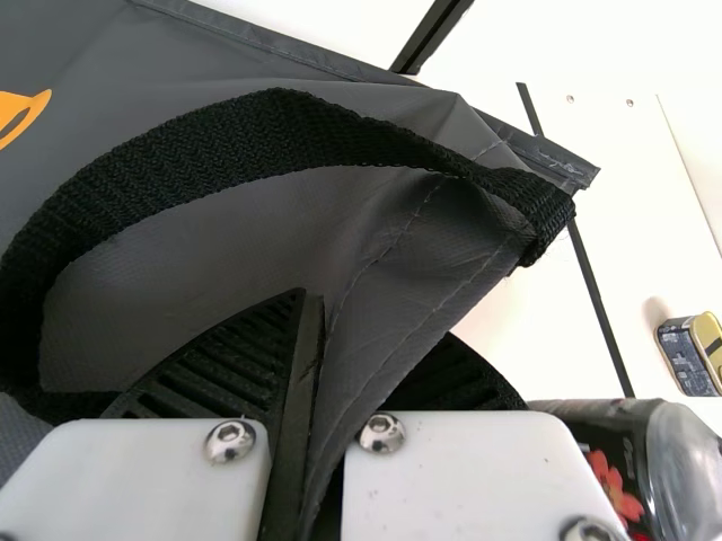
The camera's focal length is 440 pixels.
depth from camera for the spot at (628, 227)
58.5 centimetres
Give me the direct distance from the spot at (596, 311) to the spot at (525, 127).
24.1 centimetres
Find the distance between the spot at (525, 127) and the camera.
55.1 centimetres
How long would a straight line from the spot at (599, 284) to the spot at (650, 344) be?
10.2 centimetres
How far back from the lens is the spot at (440, 55)?
47.9 centimetres
How far from the camera would you say the spot at (599, 284) is?
52.9 centimetres
What's the length of the vector from the spot at (440, 55) to the spot at (689, 34)?
35.9 centimetres
